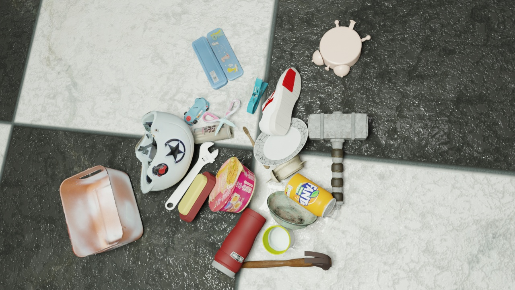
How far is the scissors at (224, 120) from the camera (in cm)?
122.9
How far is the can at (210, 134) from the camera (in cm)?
124.1
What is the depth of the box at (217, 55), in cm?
130.4
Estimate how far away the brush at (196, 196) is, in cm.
119.9
